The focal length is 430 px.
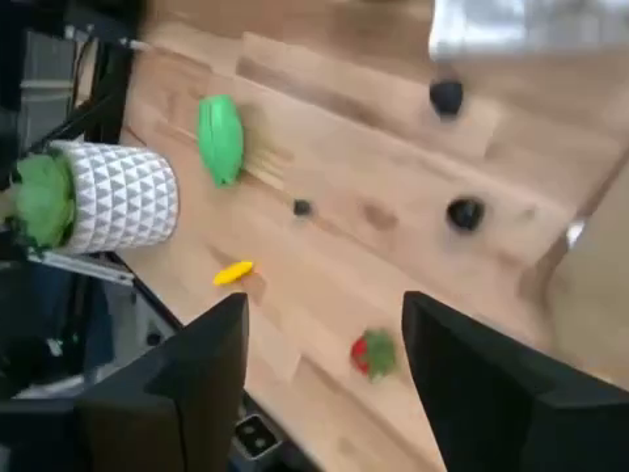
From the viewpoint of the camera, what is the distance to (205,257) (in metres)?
0.506

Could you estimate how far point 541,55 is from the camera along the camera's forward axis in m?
0.273

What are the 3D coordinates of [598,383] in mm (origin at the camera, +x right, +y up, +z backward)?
(40, -21, -62)

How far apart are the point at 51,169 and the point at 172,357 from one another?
1.466 feet

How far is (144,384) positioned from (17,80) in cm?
101.4

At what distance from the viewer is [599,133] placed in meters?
0.260

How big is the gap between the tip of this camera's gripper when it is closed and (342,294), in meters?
0.272

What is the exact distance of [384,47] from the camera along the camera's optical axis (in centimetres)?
33.6

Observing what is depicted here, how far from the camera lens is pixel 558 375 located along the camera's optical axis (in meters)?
0.065

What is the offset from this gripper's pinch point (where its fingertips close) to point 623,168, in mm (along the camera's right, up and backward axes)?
(173, 58, -144)

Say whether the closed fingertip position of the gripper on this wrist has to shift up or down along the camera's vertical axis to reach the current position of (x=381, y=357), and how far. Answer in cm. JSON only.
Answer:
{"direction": "down", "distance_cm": 8.0}

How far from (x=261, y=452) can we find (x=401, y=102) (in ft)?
1.125

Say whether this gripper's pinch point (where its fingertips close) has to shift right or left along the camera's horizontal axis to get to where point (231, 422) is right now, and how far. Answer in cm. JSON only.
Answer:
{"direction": "left", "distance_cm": 2.2}

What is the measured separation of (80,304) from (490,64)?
72.0cm

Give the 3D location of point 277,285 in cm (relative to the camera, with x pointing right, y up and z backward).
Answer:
(-3.8, -4.9, -42.5)

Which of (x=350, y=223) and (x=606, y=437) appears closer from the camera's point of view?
(x=606, y=437)

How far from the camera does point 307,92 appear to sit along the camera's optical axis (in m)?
0.392

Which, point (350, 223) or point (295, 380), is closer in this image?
point (350, 223)

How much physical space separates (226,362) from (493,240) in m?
0.262

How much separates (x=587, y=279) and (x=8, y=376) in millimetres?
779

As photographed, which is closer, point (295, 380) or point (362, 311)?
point (362, 311)

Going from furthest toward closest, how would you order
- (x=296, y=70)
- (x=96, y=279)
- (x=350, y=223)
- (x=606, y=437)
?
1. (x=96, y=279)
2. (x=296, y=70)
3. (x=350, y=223)
4. (x=606, y=437)

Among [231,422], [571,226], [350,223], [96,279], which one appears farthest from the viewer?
[96,279]

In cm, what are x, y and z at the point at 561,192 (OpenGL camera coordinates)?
(15.5, 2.8, -27.4)

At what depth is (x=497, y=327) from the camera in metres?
0.304

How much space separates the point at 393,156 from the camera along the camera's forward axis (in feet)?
1.111

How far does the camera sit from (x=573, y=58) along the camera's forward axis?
264mm
